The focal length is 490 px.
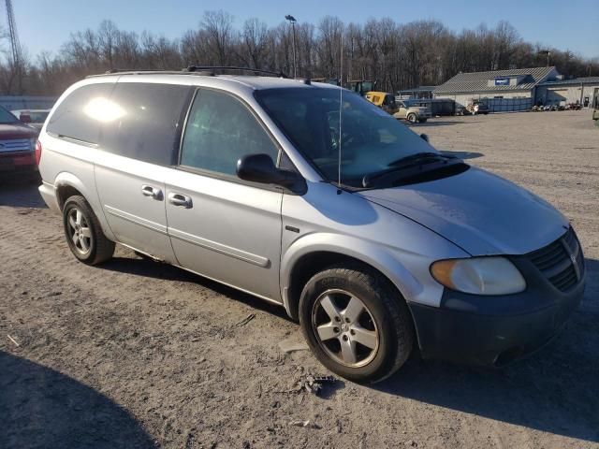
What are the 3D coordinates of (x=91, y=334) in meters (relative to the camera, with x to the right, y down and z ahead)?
(-1.57, 0.83, 3.71)

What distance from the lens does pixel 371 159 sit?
3492 millimetres

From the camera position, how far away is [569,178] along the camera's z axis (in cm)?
991

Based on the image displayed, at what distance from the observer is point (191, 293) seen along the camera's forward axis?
443 cm

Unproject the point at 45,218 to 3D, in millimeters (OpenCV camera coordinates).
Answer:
(-3759, -90, 7285)

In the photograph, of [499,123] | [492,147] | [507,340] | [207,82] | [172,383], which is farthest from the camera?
[499,123]

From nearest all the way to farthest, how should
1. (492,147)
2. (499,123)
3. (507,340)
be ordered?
(507,340) < (492,147) < (499,123)

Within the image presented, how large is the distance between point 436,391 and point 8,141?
9157 mm

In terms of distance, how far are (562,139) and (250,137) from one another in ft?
64.0

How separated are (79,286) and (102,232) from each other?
57 centimetres

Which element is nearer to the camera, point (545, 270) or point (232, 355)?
point (545, 270)

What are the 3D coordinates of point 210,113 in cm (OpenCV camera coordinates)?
(-68, -85, 376)

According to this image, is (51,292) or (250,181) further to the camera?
(51,292)

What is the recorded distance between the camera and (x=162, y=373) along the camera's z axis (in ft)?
10.5

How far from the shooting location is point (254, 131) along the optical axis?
3.46 metres

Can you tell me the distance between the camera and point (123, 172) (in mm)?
4203

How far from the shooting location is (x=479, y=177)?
360 centimetres

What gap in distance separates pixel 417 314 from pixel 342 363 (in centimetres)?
67

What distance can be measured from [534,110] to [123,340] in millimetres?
80575

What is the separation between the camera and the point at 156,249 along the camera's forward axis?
13.8 feet

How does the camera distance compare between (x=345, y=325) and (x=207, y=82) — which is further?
(x=207, y=82)

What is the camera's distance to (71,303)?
14.0 feet

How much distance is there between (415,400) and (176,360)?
5.21 feet
